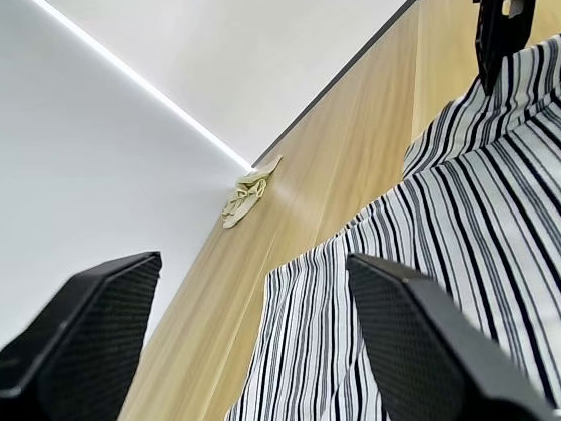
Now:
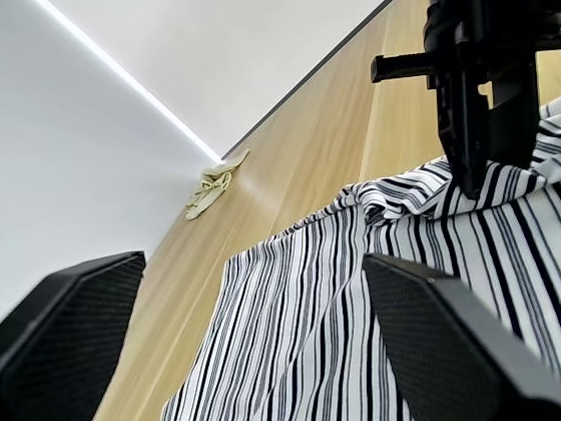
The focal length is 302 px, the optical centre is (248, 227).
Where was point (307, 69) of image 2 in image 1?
[335, 71]
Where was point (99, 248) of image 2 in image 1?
hidden
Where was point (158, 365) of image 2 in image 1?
[214, 372]
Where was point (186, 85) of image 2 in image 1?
[216, 98]
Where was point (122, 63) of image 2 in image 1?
[155, 83]
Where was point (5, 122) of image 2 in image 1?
[55, 148]
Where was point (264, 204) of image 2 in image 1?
[305, 211]
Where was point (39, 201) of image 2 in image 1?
[89, 219]
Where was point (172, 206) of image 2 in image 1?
[209, 216]
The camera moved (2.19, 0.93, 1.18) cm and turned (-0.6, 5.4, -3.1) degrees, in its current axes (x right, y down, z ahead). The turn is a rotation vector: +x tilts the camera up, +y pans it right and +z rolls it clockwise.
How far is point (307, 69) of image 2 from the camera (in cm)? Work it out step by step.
Same point in image 1: (335, 71)
Lens distortion: small
Without the rotation = (335, 71) rotated by (0.6, -5.4, 3.1) degrees = (313, 75)
Disparity in x = 313 - 307 = 6 px, too small to triangulate
Depth by eye: about 85.2 cm
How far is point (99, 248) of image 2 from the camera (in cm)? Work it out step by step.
Same point in image 1: hidden, so can't triangulate
Depth by eye: about 77.8 cm
